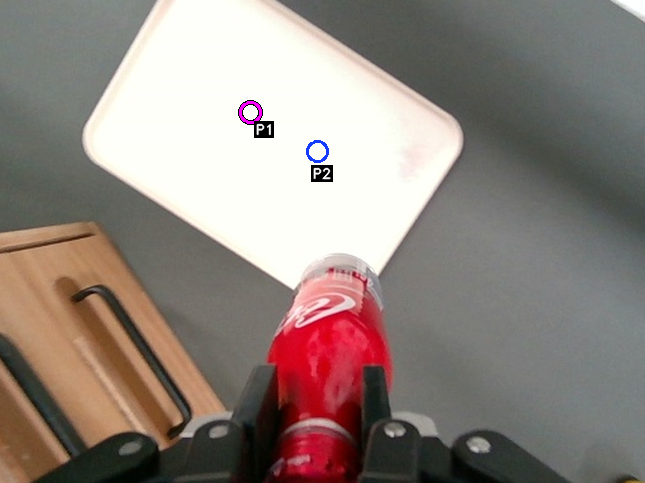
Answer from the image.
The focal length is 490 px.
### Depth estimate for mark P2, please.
Approx. 56.7 cm.

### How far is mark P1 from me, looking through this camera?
Approx. 56.5 cm.

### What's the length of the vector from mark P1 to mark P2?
Approx. 9.0 cm.

